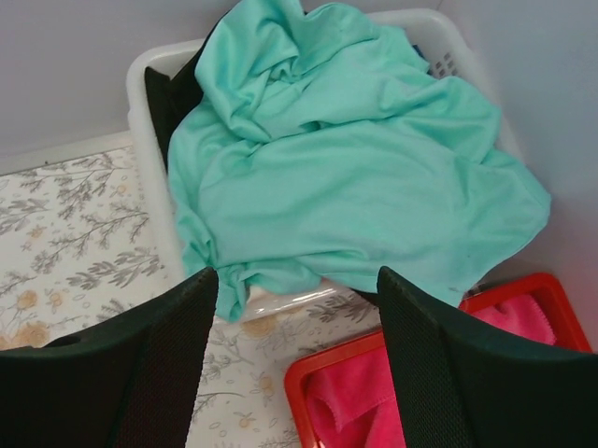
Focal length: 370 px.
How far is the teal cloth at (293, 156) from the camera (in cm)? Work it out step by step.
Physical size ≈ 29.9 cm
Opposite edges: (169, 165), (493, 142)
Apparent size = √((493 − 169)² + (165 − 142)²) = 325 px
Depth = focal length × physical size ÷ apparent size = 370 × 29.9 ÷ 325 = 34.0 cm
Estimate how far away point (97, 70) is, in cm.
34.7
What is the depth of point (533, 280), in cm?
36.5
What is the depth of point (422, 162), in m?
0.332
